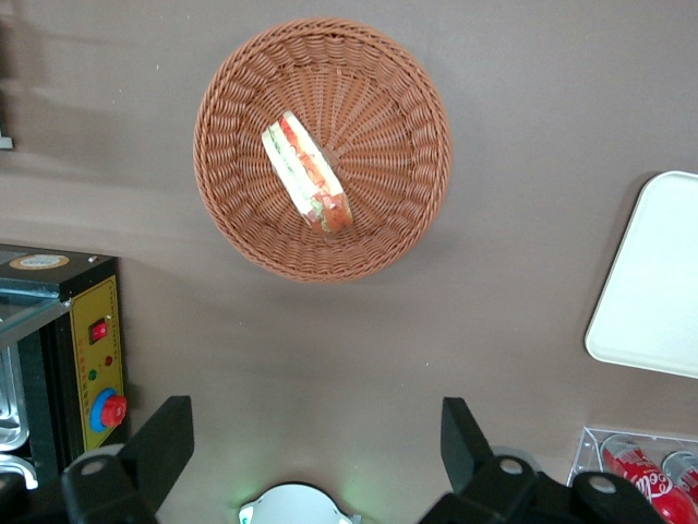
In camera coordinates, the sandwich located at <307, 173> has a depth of 43cm.
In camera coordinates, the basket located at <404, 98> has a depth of 49cm.
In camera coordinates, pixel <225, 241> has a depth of 57cm.
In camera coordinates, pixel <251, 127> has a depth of 51cm.
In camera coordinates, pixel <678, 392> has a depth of 61cm.
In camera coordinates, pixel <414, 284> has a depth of 58cm.
